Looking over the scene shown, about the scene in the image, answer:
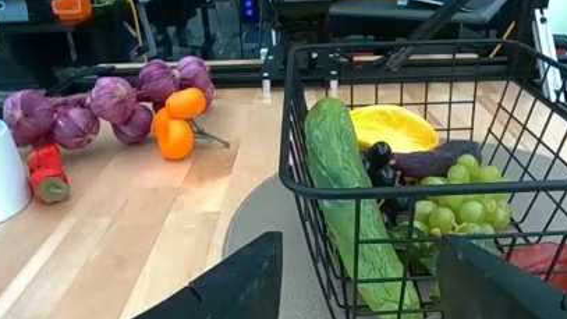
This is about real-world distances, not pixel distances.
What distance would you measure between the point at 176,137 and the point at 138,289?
21.4cm

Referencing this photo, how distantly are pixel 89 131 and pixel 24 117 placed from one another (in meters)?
0.063

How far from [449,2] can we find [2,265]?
645 mm

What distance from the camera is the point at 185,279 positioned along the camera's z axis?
1.095ft

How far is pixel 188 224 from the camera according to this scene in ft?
1.306

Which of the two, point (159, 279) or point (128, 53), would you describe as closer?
point (159, 279)

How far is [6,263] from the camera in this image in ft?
1.205

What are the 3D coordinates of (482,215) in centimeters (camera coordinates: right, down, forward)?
(13.1, 3.7, 28.5)

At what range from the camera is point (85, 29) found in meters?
2.096

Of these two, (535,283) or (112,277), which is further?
(112,277)

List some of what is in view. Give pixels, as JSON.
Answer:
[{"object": "cucumber", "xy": [346, 206]}]

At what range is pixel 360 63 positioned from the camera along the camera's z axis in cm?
72.3

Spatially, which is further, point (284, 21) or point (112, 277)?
point (284, 21)

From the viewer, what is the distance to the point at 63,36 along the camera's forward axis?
2.234 m

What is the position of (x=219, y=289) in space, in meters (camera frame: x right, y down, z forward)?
(-0.010, 0.021, 0.074)

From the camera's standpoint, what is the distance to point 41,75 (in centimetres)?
236.3

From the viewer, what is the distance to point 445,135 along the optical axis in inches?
20.46

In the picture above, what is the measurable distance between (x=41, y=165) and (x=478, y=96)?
56.1 cm
